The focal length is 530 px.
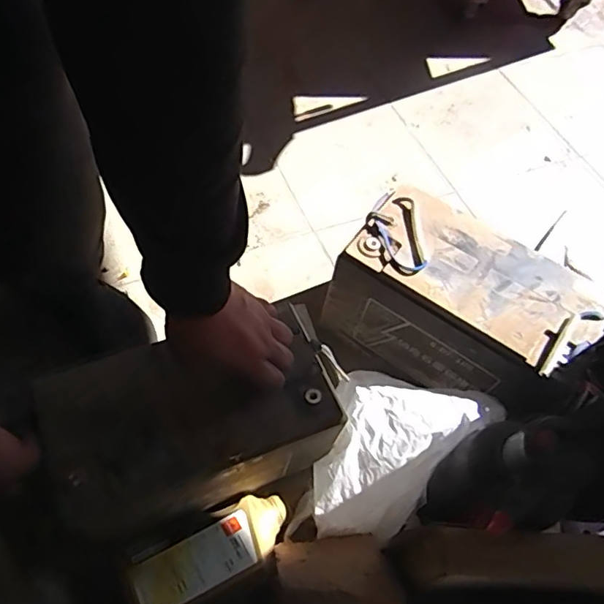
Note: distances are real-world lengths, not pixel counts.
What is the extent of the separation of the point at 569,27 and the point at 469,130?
46.2 centimetres

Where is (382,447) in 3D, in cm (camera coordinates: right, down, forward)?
(9.6, 18.0, 65.4)

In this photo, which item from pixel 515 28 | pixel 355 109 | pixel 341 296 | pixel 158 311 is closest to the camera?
pixel 341 296

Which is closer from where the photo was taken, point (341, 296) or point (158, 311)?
point (341, 296)

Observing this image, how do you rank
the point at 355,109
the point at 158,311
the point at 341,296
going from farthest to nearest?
1. the point at 355,109
2. the point at 158,311
3. the point at 341,296

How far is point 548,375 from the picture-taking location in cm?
64.7

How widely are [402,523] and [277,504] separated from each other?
168 mm

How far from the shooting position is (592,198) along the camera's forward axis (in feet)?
3.596

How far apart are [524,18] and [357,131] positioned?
2.078 ft

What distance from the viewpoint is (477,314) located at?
67.2 centimetres

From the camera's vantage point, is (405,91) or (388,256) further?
(405,91)

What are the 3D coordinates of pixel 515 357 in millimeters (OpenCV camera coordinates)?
(252, 67, 656)

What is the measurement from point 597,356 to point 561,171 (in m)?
0.537

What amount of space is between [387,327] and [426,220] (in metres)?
0.157

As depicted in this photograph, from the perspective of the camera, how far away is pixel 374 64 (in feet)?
4.460

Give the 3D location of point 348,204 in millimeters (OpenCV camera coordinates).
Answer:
(86, -186, 1030)

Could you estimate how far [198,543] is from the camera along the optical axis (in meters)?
0.622

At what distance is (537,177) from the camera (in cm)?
115.3

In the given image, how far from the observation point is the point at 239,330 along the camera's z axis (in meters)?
0.506

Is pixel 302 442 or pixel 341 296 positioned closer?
pixel 302 442

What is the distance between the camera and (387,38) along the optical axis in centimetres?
137.3

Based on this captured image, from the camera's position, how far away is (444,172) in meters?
1.100

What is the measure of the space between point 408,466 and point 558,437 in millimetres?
191
